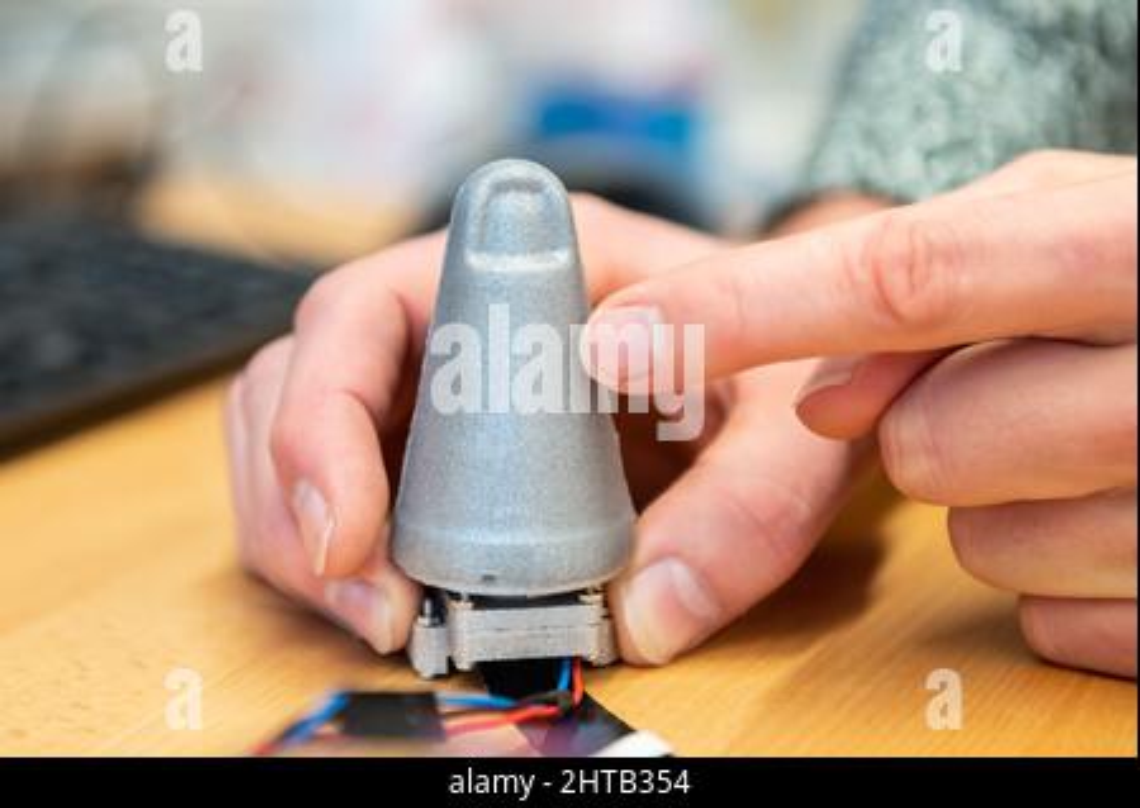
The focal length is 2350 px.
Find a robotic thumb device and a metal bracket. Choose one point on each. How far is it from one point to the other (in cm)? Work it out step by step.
Robotic thumb device: at (510, 444), depth ≈ 38.0 cm
Metal bracket: at (510, 631), depth ≈ 39.0 cm
Difference across the image ≈ 3.1 cm
Depth difference = 39.0 - 38.0 = 1.0 cm
Distance = √(difference across the image² + depth difference²) = √(3.1² + 1.0²) = 3.3 cm
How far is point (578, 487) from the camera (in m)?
0.385
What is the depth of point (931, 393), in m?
0.393
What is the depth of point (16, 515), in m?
0.505
